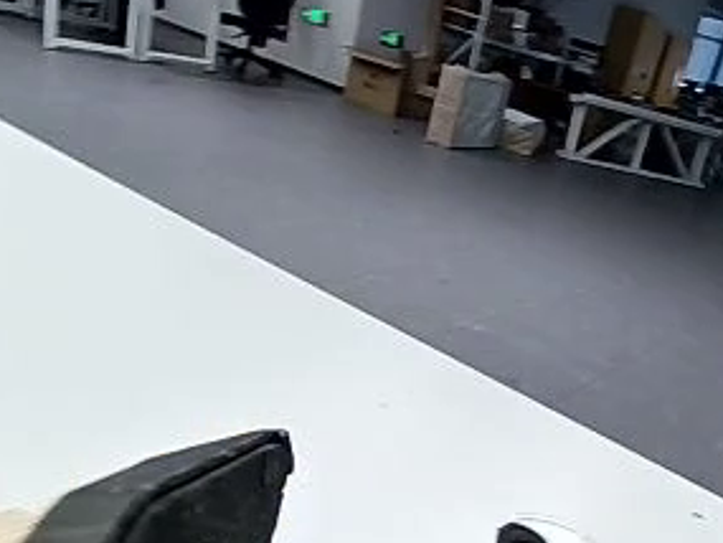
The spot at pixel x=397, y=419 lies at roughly 41.5 cm from the camera.
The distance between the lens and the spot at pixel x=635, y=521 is 35.4 cm.
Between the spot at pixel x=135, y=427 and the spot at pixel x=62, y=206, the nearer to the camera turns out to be the spot at pixel x=135, y=427.
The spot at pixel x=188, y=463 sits 8.4 cm from the camera.
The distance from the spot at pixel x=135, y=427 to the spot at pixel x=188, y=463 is 30.5 cm.
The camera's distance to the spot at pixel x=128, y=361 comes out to 43.0 cm.
